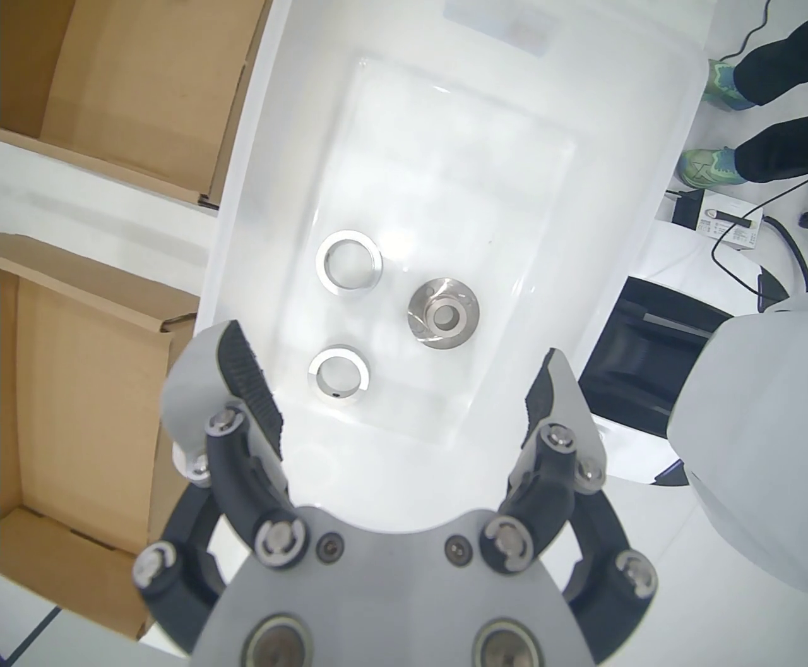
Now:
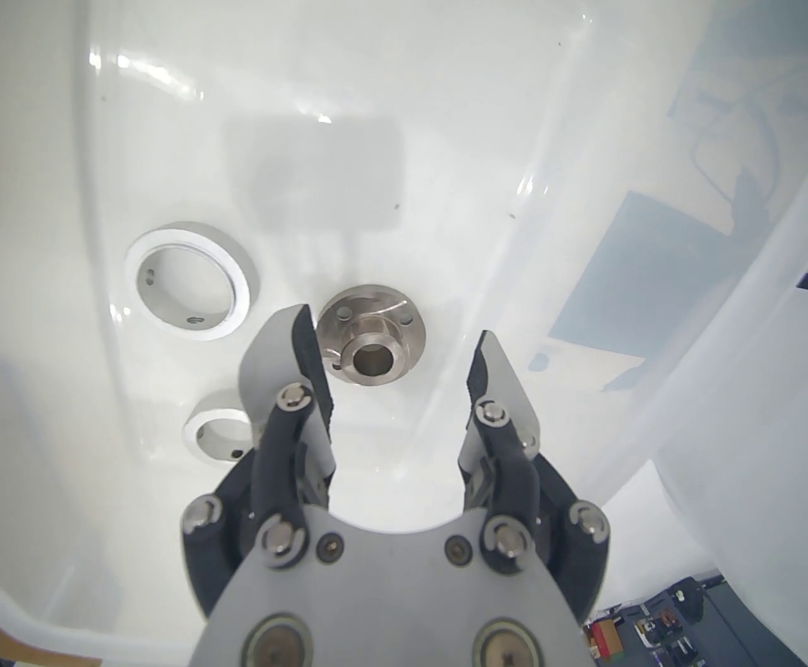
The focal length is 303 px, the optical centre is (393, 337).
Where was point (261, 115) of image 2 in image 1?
[408, 183]
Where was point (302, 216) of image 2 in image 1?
[418, 234]
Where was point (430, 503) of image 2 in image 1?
[472, 488]
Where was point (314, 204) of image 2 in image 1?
[426, 228]
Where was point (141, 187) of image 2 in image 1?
[338, 210]
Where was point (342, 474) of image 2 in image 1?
[405, 436]
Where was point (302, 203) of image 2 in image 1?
[419, 227]
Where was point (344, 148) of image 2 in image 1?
[446, 201]
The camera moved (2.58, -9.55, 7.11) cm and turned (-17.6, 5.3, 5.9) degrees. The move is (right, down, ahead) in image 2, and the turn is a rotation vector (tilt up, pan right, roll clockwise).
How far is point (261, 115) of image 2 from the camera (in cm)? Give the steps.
In image 1: (408, 183)
Lens distortion: too large to triangulate
Depth by eye ≈ 10.8 cm
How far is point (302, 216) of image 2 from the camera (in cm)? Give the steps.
In image 1: (418, 234)
Lens distortion: small
Corrected for the turn = (418, 234) rotated by (17.6, -5.3, -5.9) degrees = (374, 113)
Disparity in y = 113 − 216 = -103 px
Pixels from centre = 113 − 337 = -224 px
Depth = (focal length × move down − pixels from centre × move ahead) / disparity = (303 × (-9.55) − (-224) × 7.11) / (-103) = (-2893.65 − (-1592.64)) / (-103) = -1301.01 / (-103) = 12.6 cm
